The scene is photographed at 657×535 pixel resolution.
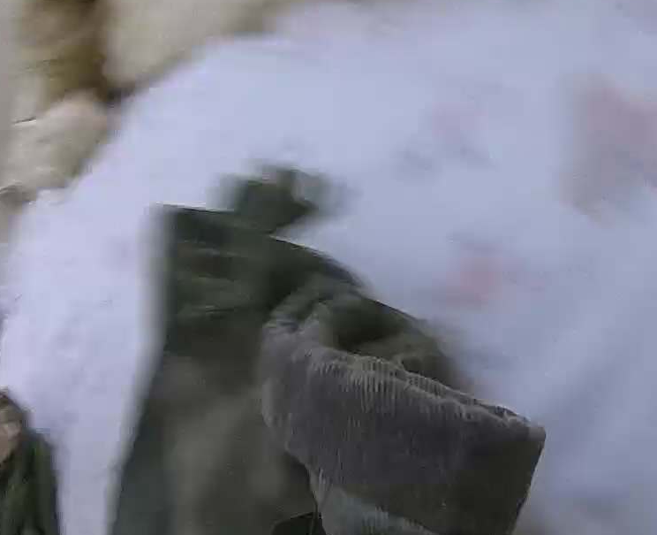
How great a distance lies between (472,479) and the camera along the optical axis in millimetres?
74

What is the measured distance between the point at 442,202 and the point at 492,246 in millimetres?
29

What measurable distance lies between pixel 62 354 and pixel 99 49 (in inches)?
20.42

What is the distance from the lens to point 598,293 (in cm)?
13.5

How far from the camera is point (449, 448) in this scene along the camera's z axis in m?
0.08

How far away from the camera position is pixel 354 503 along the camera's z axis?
3.19 inches

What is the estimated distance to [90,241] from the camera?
1.726 feet

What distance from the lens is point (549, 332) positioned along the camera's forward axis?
139 millimetres

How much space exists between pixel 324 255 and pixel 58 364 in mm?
362

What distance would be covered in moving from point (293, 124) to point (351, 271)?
12.1 cm

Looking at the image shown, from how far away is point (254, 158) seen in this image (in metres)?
0.31

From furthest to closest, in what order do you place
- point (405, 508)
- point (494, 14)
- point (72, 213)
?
point (72, 213) > point (494, 14) > point (405, 508)

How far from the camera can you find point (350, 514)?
0.264 feet

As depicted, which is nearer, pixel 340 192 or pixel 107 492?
pixel 340 192

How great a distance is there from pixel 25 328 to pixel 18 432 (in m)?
0.24

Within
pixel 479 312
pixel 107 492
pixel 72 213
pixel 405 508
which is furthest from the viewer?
pixel 72 213

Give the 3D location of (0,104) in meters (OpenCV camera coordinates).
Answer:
(-0.920, -0.478, 1.280)

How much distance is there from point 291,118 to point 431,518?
0.26 m

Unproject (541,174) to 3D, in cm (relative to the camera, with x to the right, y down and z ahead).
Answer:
(6.7, -3.1, 16.3)

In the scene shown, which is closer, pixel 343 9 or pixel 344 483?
pixel 344 483

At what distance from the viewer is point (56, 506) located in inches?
14.37

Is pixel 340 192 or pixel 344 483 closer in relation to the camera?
pixel 344 483

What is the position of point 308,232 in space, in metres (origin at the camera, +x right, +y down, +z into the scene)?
(-0.009, -0.015, 0.238)
